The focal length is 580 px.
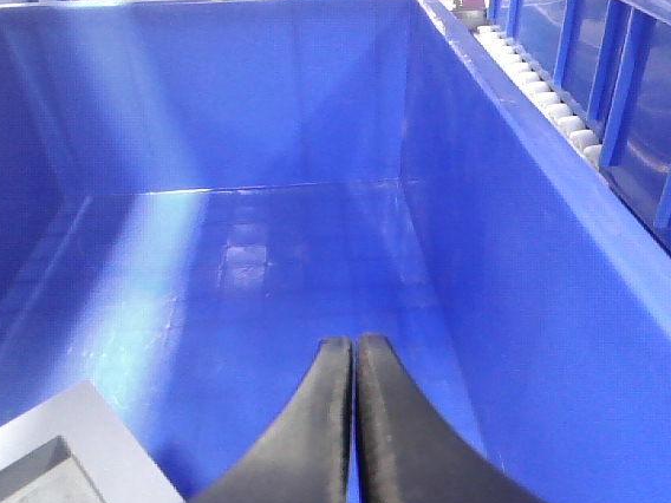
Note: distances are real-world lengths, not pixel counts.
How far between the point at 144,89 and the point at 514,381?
1.268 ft

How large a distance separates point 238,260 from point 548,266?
28.9cm

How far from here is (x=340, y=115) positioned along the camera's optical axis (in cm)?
52.1

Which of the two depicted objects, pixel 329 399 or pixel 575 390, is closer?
pixel 329 399

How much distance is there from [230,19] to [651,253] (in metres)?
0.39

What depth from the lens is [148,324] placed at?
41.3 centimetres

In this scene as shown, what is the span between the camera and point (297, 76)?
0.50m

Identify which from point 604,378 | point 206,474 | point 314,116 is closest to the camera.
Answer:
point 604,378

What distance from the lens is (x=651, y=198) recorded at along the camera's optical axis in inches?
18.94

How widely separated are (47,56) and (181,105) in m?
0.11

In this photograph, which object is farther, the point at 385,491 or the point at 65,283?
the point at 65,283

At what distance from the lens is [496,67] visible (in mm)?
323

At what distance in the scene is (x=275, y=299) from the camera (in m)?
0.43

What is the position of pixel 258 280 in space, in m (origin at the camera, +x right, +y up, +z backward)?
(-0.059, -0.022, -0.449)

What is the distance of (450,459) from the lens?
0.07 meters

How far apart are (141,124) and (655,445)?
1.533 feet

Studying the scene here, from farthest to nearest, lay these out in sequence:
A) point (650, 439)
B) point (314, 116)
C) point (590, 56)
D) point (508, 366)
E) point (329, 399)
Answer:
point (590, 56), point (314, 116), point (508, 366), point (650, 439), point (329, 399)

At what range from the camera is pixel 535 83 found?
2.329ft

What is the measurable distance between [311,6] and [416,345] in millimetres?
280

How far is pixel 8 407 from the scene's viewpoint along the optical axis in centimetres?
35.8

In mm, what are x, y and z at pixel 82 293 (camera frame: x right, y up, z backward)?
(-188, -31, -443)

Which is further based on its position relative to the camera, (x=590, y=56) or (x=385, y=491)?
(x=590, y=56)

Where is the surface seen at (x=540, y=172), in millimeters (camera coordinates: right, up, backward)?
(83, 32, -234)
